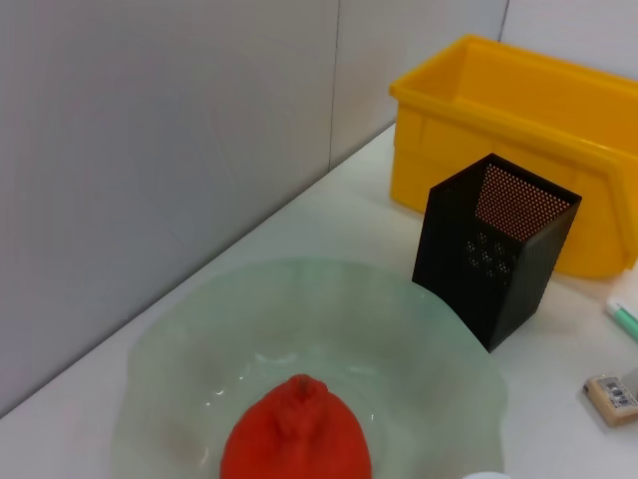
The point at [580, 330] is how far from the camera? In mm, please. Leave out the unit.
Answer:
454
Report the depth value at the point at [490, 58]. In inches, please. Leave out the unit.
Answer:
22.1
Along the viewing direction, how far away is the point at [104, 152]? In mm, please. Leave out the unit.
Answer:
370
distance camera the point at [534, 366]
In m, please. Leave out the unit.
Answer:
0.428
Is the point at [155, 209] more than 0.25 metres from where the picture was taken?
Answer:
Yes
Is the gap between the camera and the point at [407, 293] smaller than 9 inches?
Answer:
No
